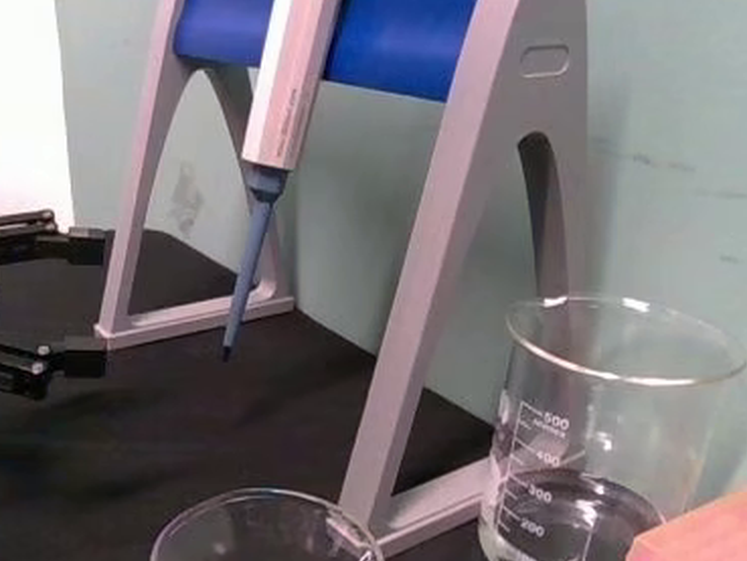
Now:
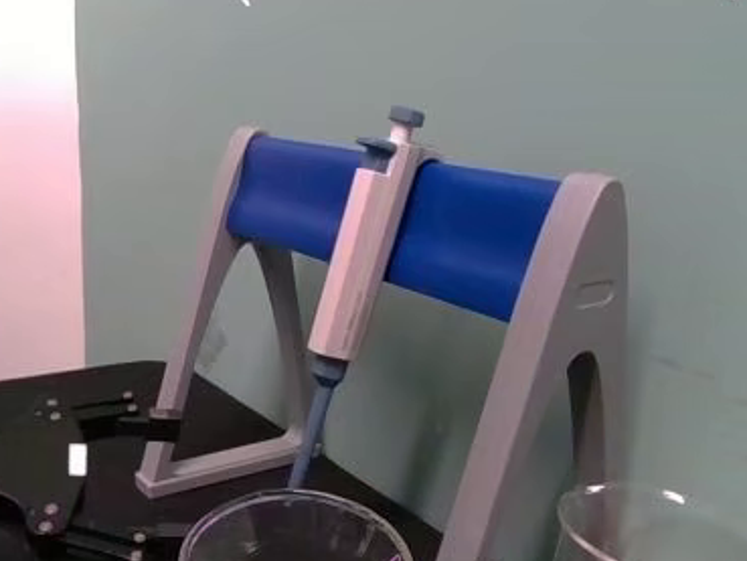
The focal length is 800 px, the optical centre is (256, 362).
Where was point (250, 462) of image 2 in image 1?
[214, 315]
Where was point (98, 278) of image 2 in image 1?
[81, 150]
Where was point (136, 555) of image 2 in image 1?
[38, 367]
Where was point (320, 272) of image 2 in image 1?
hidden
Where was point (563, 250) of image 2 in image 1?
[504, 3]
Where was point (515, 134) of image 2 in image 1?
out of view
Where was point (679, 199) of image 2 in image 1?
out of view
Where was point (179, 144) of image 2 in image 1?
out of view
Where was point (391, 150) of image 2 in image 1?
out of view
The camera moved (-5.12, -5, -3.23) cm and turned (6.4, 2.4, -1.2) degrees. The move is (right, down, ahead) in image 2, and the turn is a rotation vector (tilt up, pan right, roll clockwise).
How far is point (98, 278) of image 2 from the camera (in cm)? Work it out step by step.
Match in image 1: (81, 150)
Lens distortion: small
Corrected for the turn = (81, 150) rotated by (-6.4, -2.4, 1.2) degrees = (54, 238)
Parallax in x = 54 - 98 = -44 px
Pixels from centre = 54 - 256 = -202 px
Depth = (focal length · move right - pixels from centre · move ahead) / parallax = (800 · (-5.12) - (-202) · (-3.23)) / (-44) = (-4096 - 652.46) / (-44) = -4748.46 / (-44) = 107.9 cm
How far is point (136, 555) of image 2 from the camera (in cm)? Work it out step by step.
Match in image 1: (38, 367)
Lens distortion: small
Corrected for the turn = (38, 367) rotated by (-6.4, -2.4, 1.2) degrees = (-1, 452)
Parallax in x = -1 - 136 = -137 px
Pixels from centre = -1 - 256 = -257 px
Depth = (focal length · move right - pixels from centre · move ahead) / parallax = (800 · (-5.12) - (-257) · (-3.23)) / (-137) = (-4096 - 830.11) / (-137) = -4926.11 / (-137) = 36.0 cm
